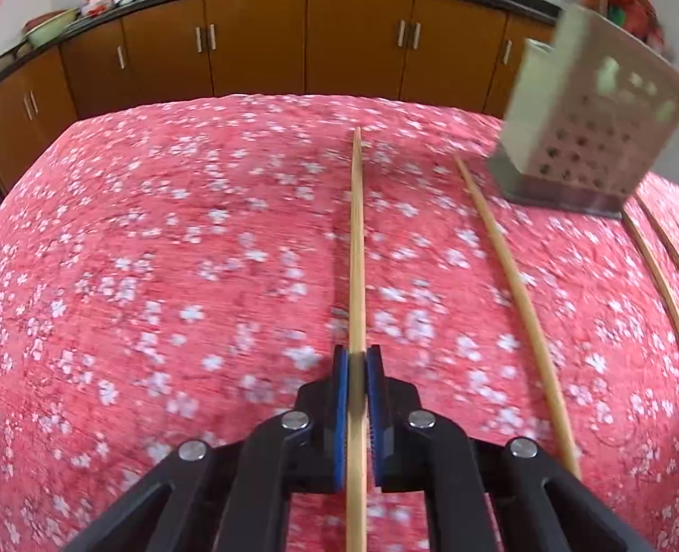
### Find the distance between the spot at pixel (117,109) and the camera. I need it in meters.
approximately 1.122 meters

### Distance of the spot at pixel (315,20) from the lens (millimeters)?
approximately 929 millimeters

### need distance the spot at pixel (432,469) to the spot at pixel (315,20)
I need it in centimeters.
approximately 130.1 centimeters

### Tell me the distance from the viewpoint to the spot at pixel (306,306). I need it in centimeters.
approximately 14.6 centimeters

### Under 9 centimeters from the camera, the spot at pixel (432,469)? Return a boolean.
true

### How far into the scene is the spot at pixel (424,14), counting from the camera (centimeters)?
approximately 89.5 centimeters

